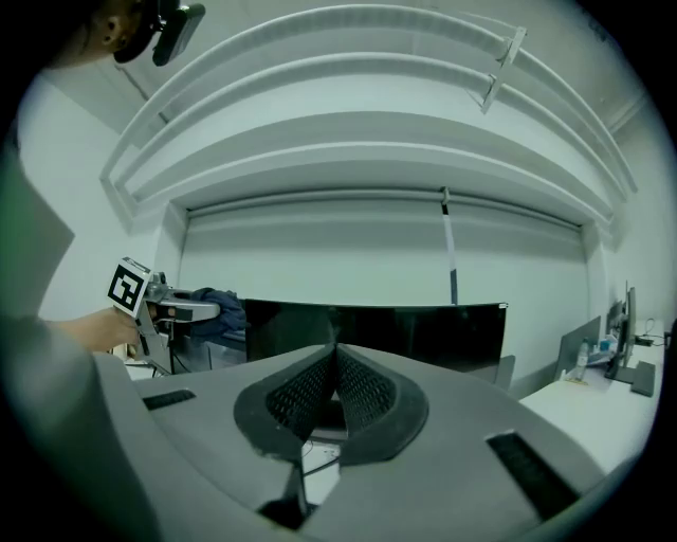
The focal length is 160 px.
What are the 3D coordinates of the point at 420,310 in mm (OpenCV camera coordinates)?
(169, 87, 302)

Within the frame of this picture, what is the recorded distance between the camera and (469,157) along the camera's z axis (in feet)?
1.858

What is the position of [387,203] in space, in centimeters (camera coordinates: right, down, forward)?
(26.7, -34.6, 80.4)

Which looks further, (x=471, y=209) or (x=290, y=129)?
(x=471, y=209)

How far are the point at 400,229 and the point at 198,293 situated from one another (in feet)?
2.692

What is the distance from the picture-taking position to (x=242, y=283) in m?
0.832

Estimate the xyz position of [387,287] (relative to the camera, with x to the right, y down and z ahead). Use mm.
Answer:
(234, 90, 731)

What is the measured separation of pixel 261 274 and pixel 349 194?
0.643 metres

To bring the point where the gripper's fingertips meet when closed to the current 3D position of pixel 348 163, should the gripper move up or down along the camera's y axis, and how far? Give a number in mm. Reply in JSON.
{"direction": "up", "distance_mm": 530}

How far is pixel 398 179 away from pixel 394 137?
22.7 cm

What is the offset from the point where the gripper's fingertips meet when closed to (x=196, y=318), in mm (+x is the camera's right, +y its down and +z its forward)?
(-223, 28, 97)

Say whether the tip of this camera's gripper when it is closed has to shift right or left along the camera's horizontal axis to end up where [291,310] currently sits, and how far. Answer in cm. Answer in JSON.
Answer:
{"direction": "left", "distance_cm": 9.3}

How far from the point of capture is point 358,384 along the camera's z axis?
0.081m

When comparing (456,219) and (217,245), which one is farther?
(217,245)

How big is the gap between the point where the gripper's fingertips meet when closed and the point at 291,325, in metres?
0.250

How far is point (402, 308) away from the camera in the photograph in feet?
1.007

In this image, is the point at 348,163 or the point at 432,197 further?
the point at 432,197

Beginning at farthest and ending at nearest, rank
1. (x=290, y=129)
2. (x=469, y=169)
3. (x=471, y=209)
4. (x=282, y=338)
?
(x=471, y=209), (x=290, y=129), (x=469, y=169), (x=282, y=338)

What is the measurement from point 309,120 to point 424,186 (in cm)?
68.3

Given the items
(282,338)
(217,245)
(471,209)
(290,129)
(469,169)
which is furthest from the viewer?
(217,245)

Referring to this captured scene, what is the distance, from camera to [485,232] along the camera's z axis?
70.4 centimetres

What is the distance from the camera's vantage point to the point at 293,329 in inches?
12.81

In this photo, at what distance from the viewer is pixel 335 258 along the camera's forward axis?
0.787 m

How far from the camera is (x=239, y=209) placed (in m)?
0.923

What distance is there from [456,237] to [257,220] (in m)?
1.129

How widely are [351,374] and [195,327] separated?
0.936 ft

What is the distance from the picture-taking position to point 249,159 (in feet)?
2.422
